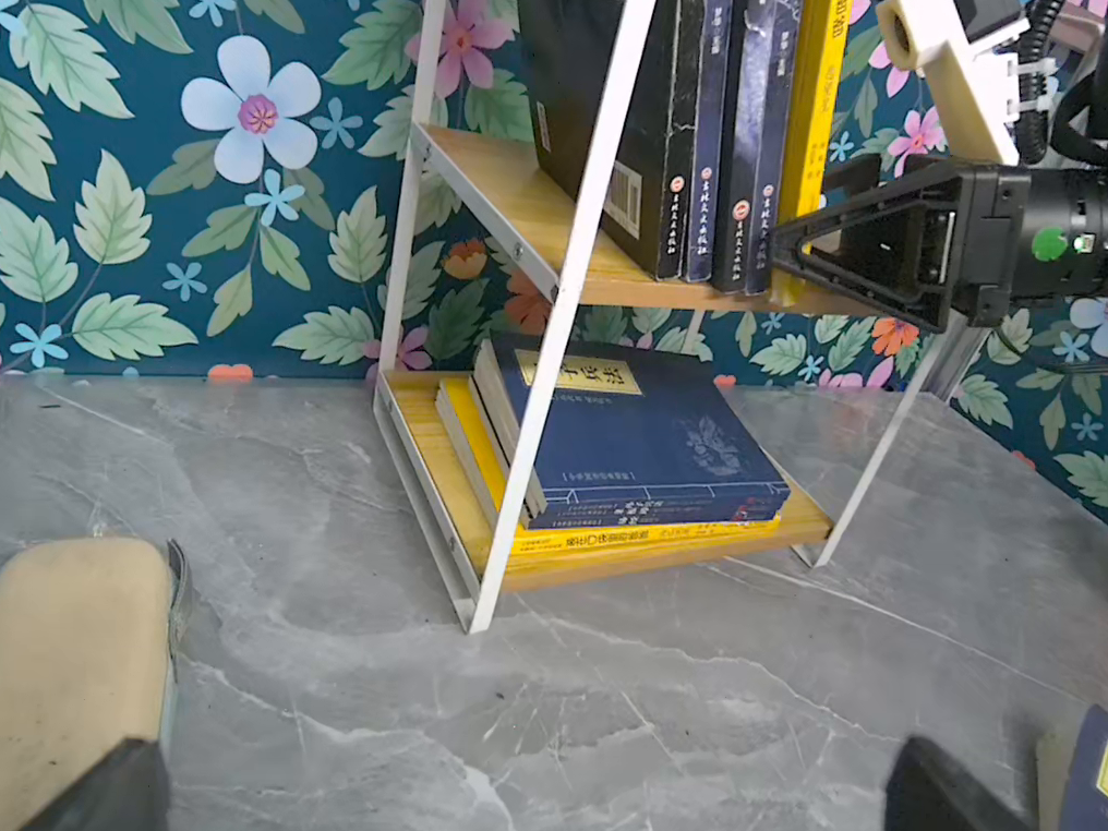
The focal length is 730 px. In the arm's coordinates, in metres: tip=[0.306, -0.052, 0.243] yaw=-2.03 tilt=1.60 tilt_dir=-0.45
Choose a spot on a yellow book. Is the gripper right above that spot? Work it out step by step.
Yellow book: at (459, 412)
Spot straight below the gripper: below the image
Offset right in the image ≈ -0.003 m
Offset up in the image ≈ 0.368 m
Image right, in the arm's axes = (cos(yaw), sin(yaw)) = (cos(-2.03), sin(-2.03)) = (-0.443, -0.896)
Image up, in the arm's axes = (-sin(yaw), cos(yaw)) = (0.896, -0.443)
Move = offset right × image right + offset up × image up = -0.003 × (-0.443, -0.896) + 0.368 × (0.896, -0.443) = (0.331, -0.160) m
Goal = tip + move = (0.306, -0.052) + (0.331, -0.160) = (0.637, -0.212) m
Length of the move = √(0.331² + (-0.160)²) = 0.368 m
Lined up (within 0.02 m)? 0.368 ≥ 0.02, so no
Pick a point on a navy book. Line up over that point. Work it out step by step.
Navy book: at (649, 453)
Spot straight below the gripper: below the image
Offset right in the image ≈ 0.116 m
Offset up in the image ≈ 0.330 m
Image right, in the arm's axes = (cos(yaw), sin(yaw)) = (cos(-2.03), sin(-2.03)) = (-0.443, -0.896)
Image up, in the arm's axes = (-sin(yaw), cos(yaw)) = (0.896, -0.443)
Move = offset right × image right + offset up × image up = 0.116 × (-0.443, -0.896) + 0.330 × (0.896, -0.443) = (0.244, -0.250) m
Goal = tip + move = (0.306, -0.052) + (0.244, -0.250) = (0.550, -0.302) m
Length of the move = √(0.244² + (-0.250)²) = 0.349 m
Already lined up (within 0.02 m)? 0.349 ≥ 0.02, so no
